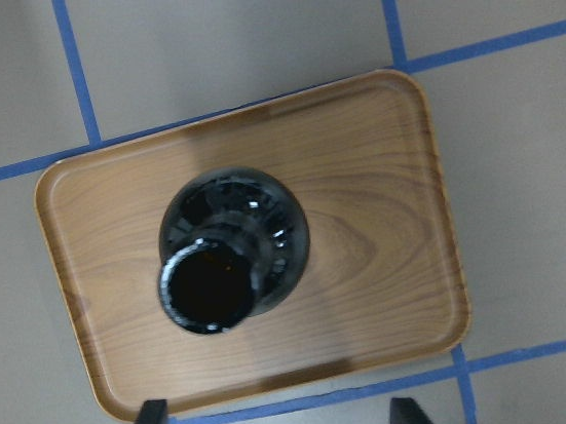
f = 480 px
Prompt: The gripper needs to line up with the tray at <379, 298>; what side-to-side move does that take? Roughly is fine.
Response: 10 cm right.

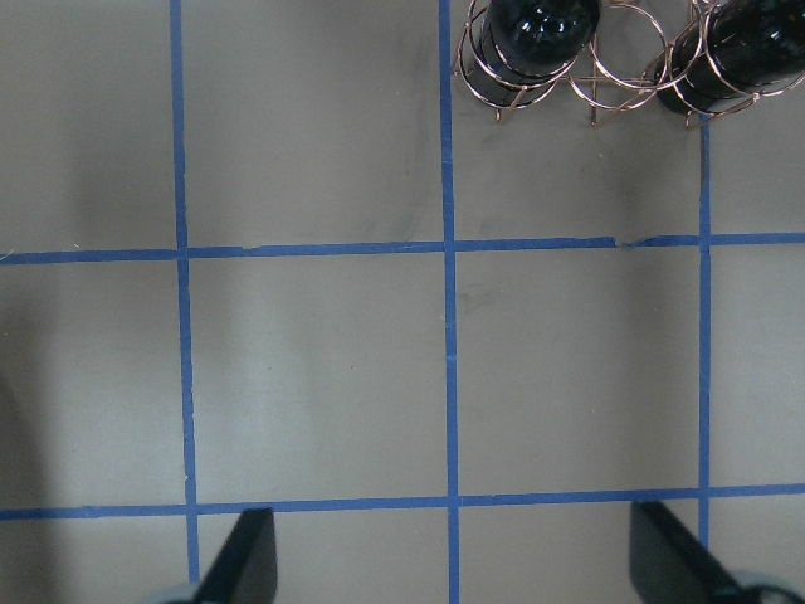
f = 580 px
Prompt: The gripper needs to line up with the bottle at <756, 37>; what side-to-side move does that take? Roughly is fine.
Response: 22 cm right.

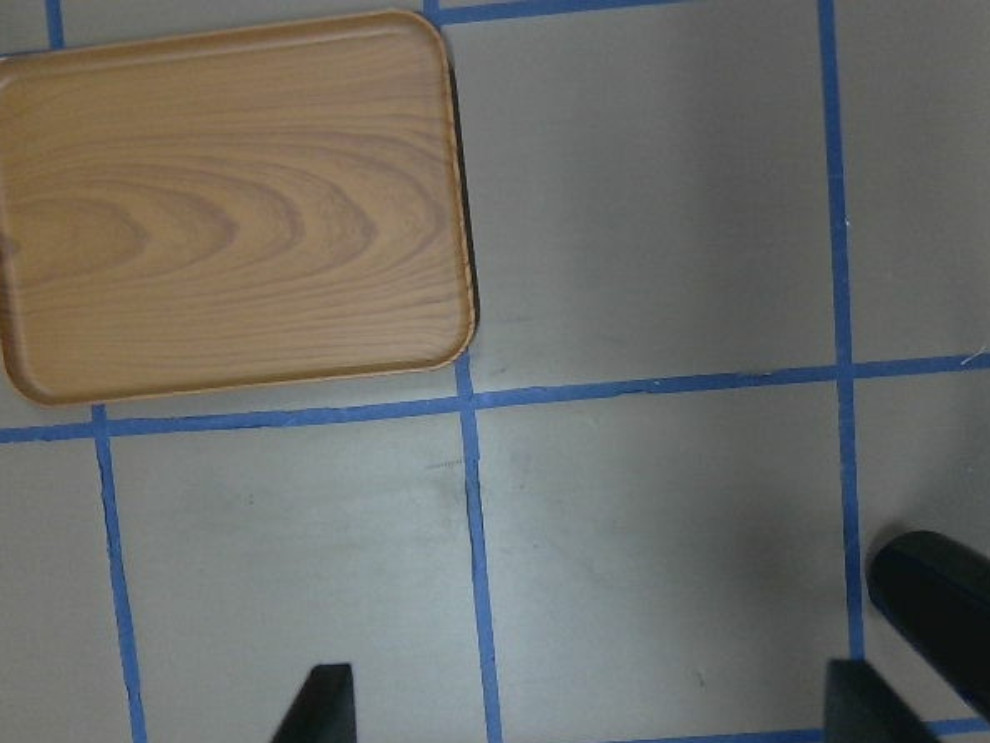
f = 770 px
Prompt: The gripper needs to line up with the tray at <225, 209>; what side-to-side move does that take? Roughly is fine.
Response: 20 cm left.

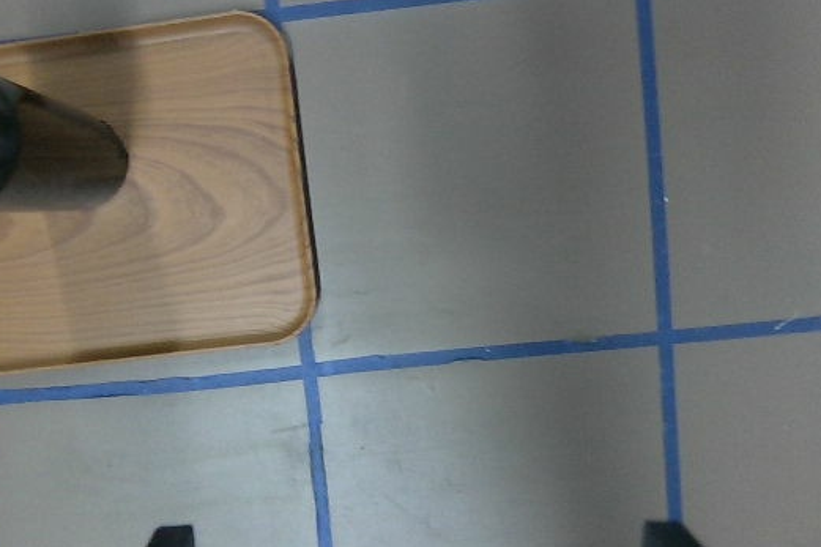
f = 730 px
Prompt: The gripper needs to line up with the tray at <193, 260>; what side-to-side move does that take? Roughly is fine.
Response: 13 cm left.

